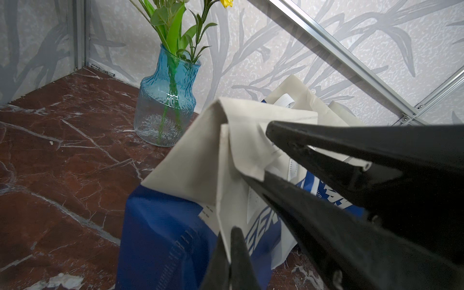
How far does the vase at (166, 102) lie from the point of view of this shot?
13.3 in
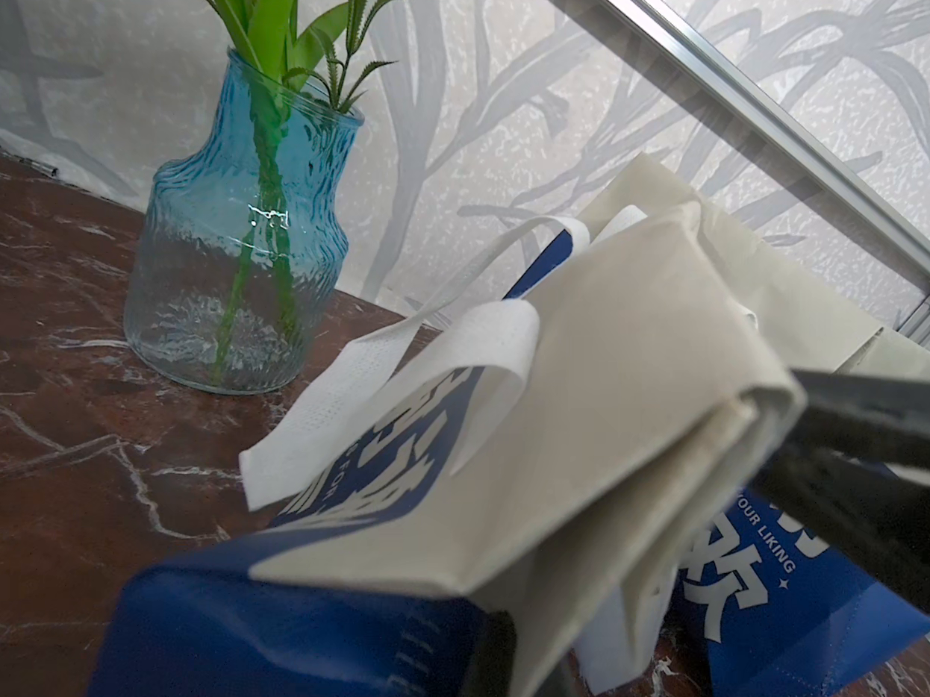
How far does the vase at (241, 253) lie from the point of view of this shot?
12.4 in
